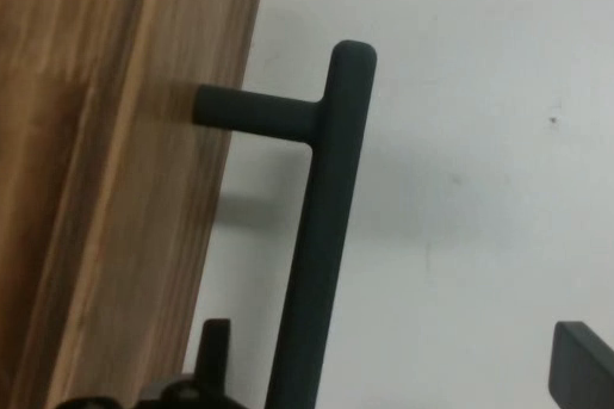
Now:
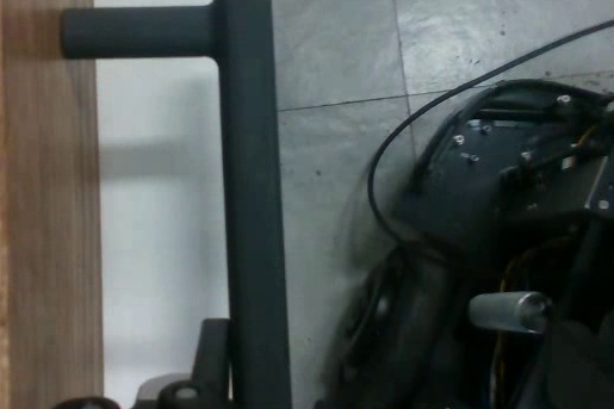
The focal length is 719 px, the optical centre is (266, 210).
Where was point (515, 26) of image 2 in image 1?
out of view
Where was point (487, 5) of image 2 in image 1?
out of view
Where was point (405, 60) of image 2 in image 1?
out of view
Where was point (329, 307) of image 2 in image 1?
out of view
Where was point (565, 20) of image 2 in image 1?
out of view
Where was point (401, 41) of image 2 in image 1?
out of view
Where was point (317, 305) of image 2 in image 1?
out of view
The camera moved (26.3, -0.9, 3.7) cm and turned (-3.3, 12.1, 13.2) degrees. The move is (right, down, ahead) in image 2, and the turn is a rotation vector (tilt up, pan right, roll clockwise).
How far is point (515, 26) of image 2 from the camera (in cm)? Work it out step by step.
Same point in image 1: out of view, so can't triangulate
Depth ≈ 65.8 cm
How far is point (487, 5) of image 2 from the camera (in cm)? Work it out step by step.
Same point in image 1: out of view, so can't triangulate
Depth ≈ 65.9 cm
